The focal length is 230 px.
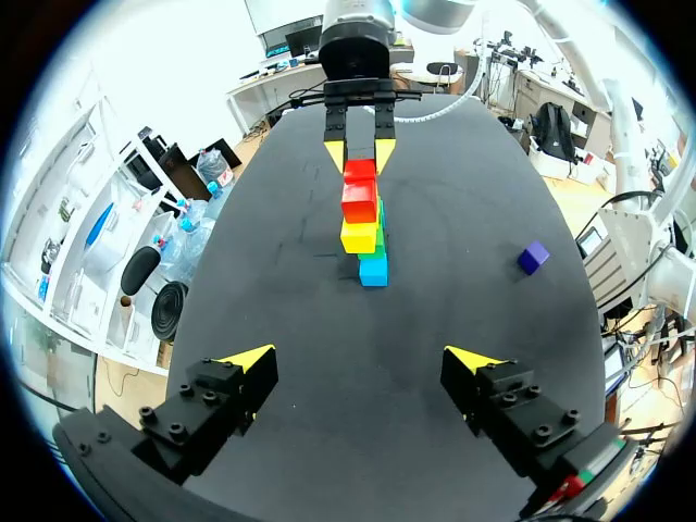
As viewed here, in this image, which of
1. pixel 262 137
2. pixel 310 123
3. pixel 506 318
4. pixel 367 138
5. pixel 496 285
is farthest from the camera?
pixel 262 137

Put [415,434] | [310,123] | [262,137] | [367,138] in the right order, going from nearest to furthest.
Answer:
[415,434], [367,138], [310,123], [262,137]

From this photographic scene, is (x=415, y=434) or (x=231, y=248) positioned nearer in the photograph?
(x=415, y=434)

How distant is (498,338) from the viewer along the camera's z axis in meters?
0.223

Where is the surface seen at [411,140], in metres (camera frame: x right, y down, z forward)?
(0.115, -0.272, 0.436)

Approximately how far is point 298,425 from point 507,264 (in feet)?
1.093

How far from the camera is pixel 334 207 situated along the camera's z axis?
36.6 cm

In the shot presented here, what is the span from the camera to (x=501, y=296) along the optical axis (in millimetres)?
247

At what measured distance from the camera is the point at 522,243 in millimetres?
276

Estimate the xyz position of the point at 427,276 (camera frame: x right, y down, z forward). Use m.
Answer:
(0.087, 0.013, 0.278)

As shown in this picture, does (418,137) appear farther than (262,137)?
No

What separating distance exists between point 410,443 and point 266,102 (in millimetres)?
3714

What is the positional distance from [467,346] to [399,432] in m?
0.121

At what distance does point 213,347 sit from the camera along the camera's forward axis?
272 mm

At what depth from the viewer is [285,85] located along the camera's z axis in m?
2.305

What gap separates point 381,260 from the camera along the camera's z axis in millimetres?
263

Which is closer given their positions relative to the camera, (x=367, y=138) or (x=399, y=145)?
(x=399, y=145)

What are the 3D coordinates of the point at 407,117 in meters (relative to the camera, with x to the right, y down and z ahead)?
(0.127, -0.387, 0.499)

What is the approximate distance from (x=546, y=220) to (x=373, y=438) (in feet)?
1.352

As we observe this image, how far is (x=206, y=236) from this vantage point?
993mm

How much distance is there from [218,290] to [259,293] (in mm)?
87

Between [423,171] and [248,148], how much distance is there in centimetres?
254.5

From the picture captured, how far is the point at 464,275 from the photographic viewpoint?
0.887 feet
